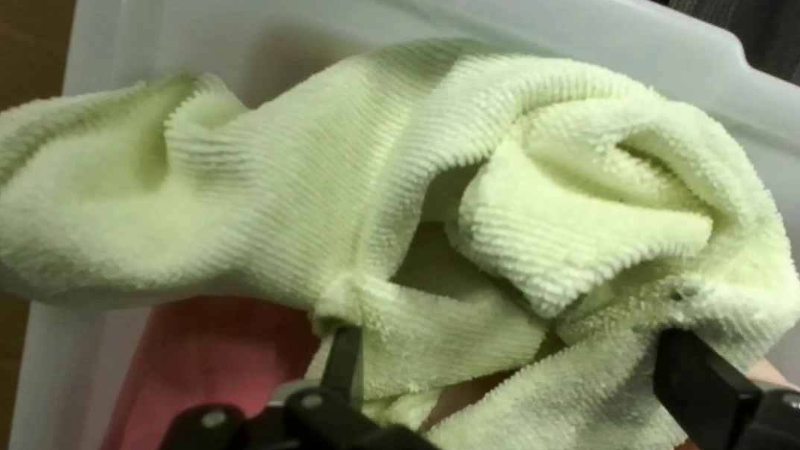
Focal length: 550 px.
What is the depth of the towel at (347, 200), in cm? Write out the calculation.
Real size: about 20.0 cm
Edge pixels: (59, 98), (767, 350)
Apparent size = sqrt((767 - 59)^2 + (350 - 98)^2) = 752 px
Distance = focal length * real size / apparent size = 550 * 20.0 / 752 = 14.6 cm
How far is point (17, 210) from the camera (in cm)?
13.5
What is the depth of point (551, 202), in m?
0.14
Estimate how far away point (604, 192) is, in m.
0.15
